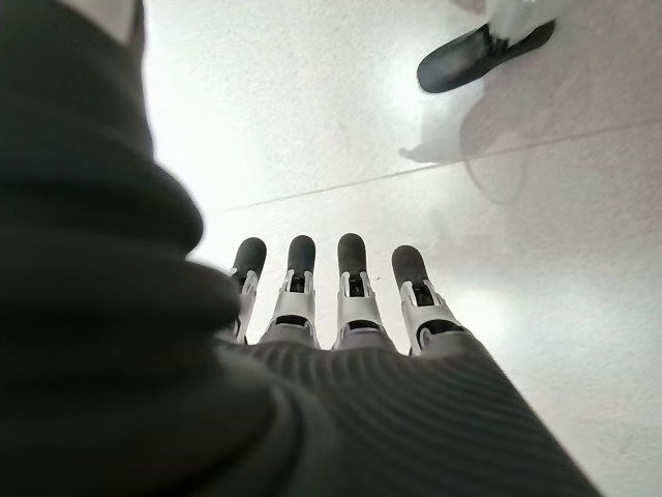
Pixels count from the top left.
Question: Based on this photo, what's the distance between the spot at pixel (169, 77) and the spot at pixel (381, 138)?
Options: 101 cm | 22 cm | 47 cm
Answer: 47 cm

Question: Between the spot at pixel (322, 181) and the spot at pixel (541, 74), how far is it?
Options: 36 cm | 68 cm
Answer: 36 cm

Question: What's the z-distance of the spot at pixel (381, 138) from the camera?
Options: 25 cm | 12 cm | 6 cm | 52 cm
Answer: 52 cm

